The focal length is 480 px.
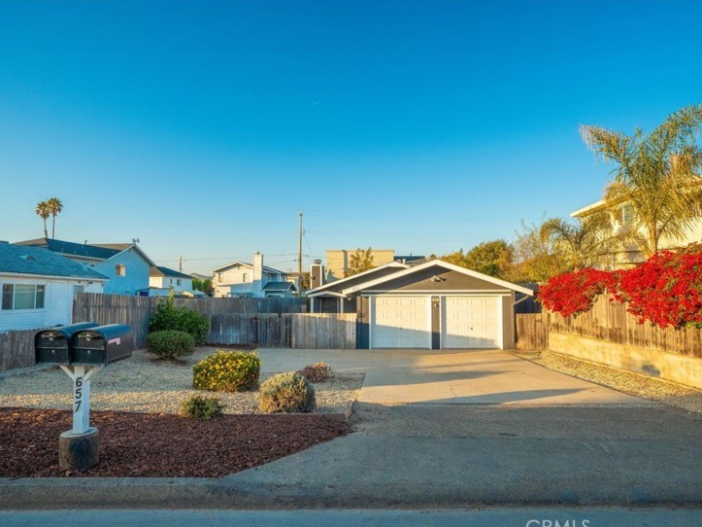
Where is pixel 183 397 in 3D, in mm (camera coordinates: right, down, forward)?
(-2984, 2389, 8514)

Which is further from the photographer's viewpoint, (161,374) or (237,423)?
(161,374)

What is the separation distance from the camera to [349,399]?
341 inches

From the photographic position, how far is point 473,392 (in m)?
9.51

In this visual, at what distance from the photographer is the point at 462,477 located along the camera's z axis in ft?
15.1

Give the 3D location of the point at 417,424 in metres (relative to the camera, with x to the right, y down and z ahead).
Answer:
(0.95, 2.28, 6.75)

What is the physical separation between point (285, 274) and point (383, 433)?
188 ft

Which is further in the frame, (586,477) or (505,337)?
(505,337)

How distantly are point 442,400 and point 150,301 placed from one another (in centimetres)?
1151

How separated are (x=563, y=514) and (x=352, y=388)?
609cm

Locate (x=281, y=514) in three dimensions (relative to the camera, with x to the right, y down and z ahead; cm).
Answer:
(-59, 211, 400)

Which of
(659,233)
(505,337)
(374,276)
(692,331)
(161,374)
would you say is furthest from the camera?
(374,276)

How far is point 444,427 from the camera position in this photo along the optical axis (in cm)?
658

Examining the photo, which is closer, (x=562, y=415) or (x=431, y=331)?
(x=562, y=415)

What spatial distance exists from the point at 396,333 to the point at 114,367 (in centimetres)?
983

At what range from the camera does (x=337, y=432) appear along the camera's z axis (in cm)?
613

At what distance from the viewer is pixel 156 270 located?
5333 centimetres

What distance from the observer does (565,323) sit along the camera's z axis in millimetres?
15799

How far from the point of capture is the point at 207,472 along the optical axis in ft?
14.9

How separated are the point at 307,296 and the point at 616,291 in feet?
46.6

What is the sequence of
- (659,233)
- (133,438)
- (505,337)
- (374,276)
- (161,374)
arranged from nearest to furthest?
1. (133,438)
2. (161,374)
3. (659,233)
4. (505,337)
5. (374,276)

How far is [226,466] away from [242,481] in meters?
0.40

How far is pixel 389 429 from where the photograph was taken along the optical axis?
644cm
